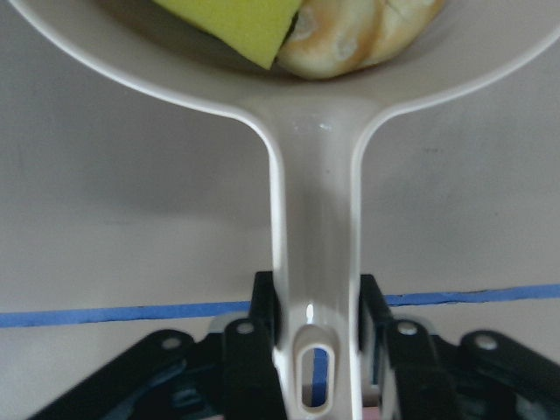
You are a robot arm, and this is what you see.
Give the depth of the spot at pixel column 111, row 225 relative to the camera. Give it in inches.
7.9 inches
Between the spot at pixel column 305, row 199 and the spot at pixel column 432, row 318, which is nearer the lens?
the spot at pixel column 305, row 199
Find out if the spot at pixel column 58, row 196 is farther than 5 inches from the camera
yes
